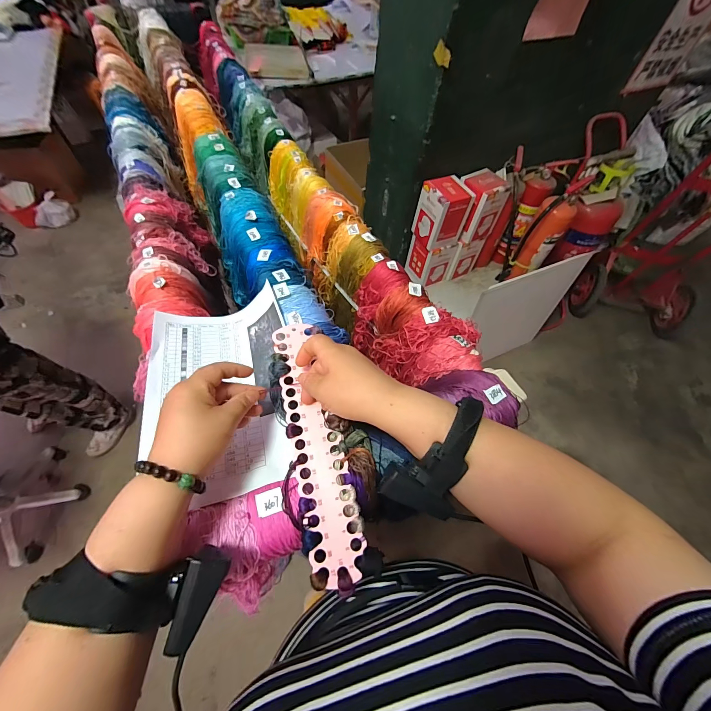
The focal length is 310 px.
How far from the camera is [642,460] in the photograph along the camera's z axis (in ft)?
4.879

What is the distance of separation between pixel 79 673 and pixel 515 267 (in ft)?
5.296

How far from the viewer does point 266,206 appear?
62.0 cm

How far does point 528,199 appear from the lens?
1.345 meters

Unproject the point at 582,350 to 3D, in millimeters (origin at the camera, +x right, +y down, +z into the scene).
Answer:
(1248, -27, 1714)

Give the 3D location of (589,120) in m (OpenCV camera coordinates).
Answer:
(0.986, -0.991, 1.317)

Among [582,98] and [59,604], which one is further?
[582,98]

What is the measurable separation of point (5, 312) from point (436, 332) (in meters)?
2.434

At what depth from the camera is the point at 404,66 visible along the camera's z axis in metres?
1.045

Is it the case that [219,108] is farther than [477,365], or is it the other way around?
[219,108]

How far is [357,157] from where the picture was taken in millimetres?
1565

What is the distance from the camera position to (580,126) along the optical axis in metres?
1.308

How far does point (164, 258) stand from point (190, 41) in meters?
1.425

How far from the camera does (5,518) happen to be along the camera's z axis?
3.820 ft

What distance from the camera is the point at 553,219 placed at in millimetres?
1221

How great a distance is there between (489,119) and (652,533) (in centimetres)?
134.2

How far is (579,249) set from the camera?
1.539 metres

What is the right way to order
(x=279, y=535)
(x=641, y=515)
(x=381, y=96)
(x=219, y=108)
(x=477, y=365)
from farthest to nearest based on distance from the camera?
(x=381, y=96) → (x=219, y=108) → (x=477, y=365) → (x=279, y=535) → (x=641, y=515)

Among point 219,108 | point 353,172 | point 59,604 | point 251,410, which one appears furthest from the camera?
point 353,172

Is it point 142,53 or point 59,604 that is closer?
point 59,604

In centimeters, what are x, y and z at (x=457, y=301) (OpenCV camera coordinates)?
(47.5, -25.0, 145.7)

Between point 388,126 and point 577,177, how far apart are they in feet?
2.845

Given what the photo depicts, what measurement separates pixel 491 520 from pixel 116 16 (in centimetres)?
212.5
